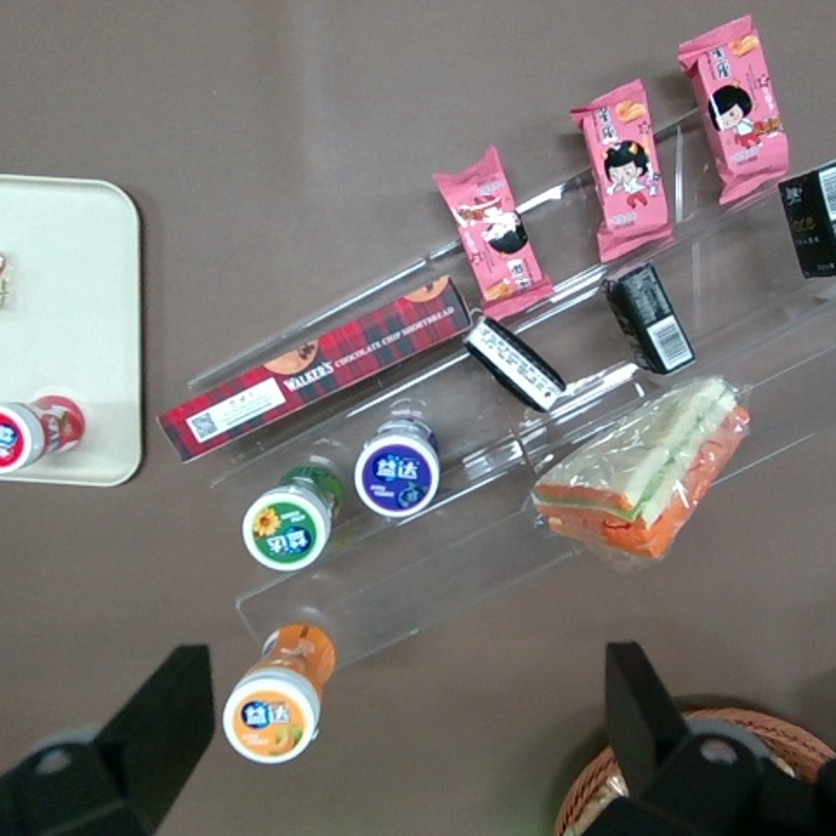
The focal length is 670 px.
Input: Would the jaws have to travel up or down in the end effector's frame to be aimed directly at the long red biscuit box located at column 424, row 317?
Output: up
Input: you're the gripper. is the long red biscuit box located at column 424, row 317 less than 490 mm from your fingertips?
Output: yes
